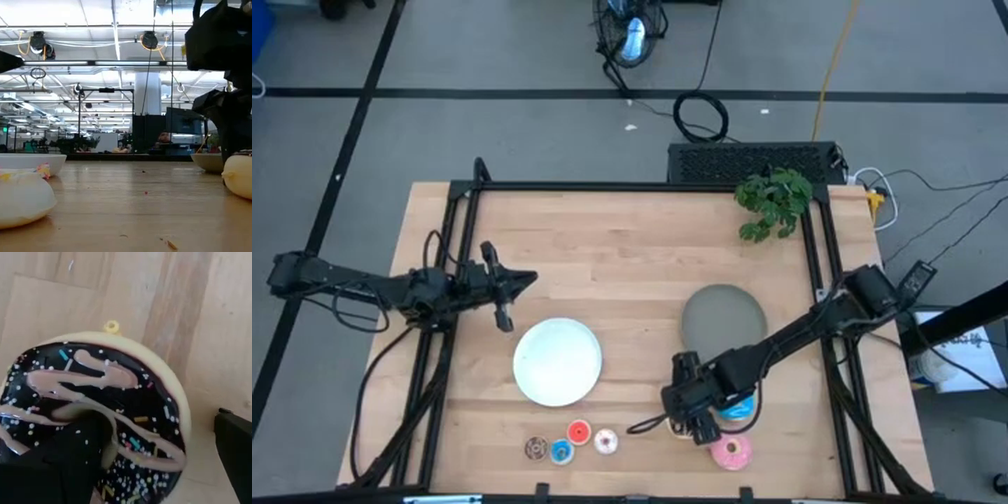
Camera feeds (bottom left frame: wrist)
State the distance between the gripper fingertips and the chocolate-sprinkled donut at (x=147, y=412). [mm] 30
